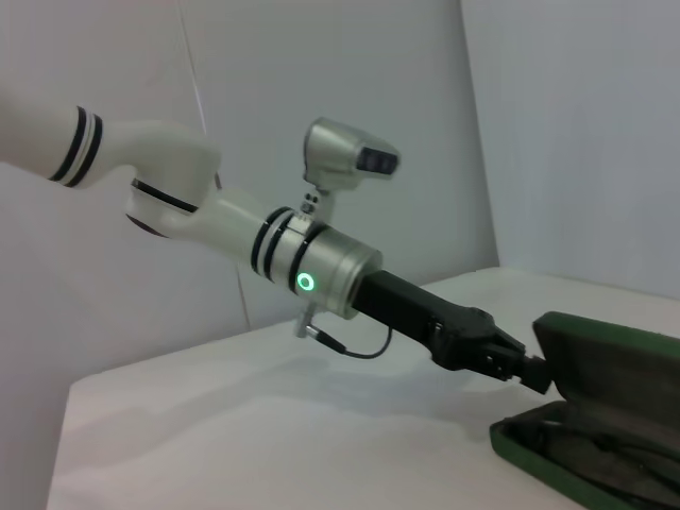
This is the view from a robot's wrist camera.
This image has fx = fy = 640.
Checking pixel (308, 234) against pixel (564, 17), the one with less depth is pixel (308, 234).
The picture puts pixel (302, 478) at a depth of 45 cm.
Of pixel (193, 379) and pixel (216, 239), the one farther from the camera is pixel (193, 379).
